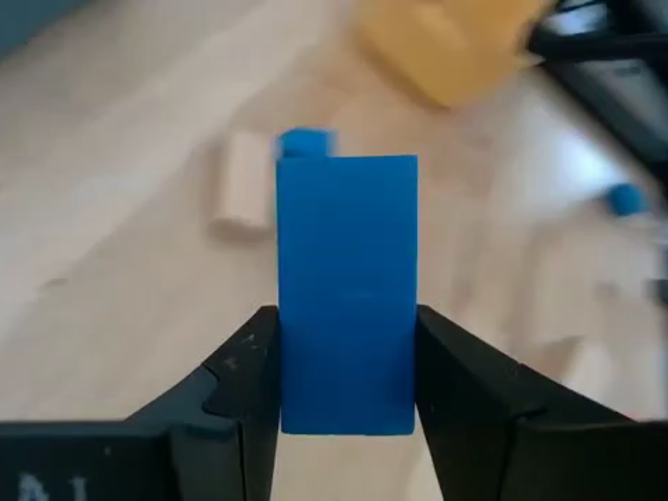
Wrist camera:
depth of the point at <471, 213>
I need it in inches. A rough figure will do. It's about 14in away.
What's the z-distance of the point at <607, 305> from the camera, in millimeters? The camera is 407mm from the point at <607, 305>.
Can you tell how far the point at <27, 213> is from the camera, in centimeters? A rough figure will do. 18cm, roughly.
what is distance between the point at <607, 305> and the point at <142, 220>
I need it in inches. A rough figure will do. Best guess: 15in.
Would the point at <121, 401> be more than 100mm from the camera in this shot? Yes.
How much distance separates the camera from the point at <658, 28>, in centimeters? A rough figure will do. It's about 70cm away.
